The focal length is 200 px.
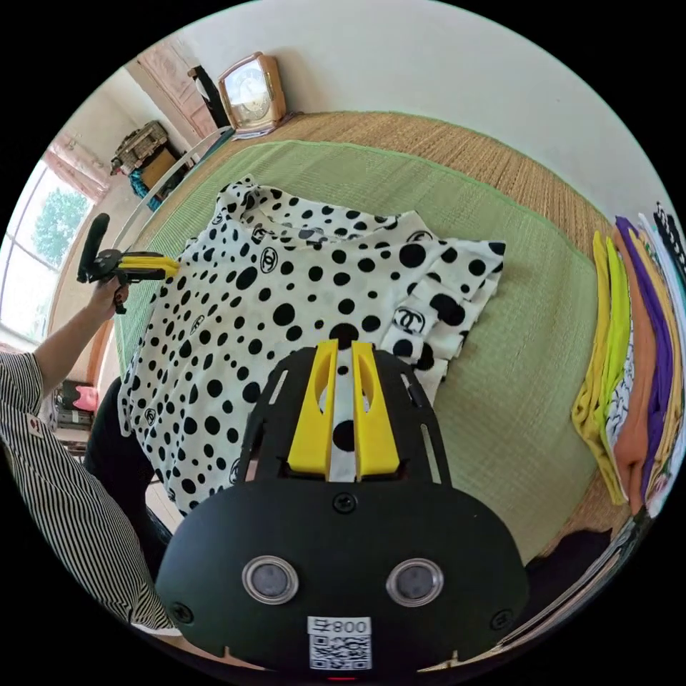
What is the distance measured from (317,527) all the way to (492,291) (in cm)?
21.6

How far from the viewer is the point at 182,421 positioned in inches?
7.81

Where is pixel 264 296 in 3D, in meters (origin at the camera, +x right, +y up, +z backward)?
(-0.093, 0.059, -0.214)

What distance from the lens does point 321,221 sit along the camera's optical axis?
0.224 m

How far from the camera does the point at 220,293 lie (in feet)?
0.769

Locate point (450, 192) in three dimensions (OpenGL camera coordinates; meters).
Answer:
(0.141, 0.210, -0.198)

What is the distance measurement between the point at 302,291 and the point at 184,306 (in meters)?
0.216

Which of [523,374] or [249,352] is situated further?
[249,352]

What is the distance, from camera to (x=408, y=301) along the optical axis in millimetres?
174

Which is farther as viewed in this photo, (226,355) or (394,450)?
(226,355)

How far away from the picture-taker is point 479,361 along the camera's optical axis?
15.3 centimetres

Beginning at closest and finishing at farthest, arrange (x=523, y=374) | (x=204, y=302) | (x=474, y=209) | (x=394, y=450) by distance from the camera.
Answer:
(x=394, y=450), (x=523, y=374), (x=474, y=209), (x=204, y=302)

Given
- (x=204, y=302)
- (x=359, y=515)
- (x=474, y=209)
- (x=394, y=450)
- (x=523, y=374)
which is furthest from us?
(x=204, y=302)

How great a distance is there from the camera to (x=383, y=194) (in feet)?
0.716

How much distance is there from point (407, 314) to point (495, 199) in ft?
0.772

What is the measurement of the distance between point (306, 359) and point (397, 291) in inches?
4.86

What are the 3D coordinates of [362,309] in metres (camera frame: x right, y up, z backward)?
(0.016, 0.037, -0.187)

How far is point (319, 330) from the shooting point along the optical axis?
0.191 meters

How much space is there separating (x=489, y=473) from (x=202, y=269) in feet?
1.466

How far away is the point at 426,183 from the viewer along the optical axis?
208 mm

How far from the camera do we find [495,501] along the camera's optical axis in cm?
12.0

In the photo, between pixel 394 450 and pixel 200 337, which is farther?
pixel 200 337

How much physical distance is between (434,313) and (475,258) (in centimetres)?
7.4
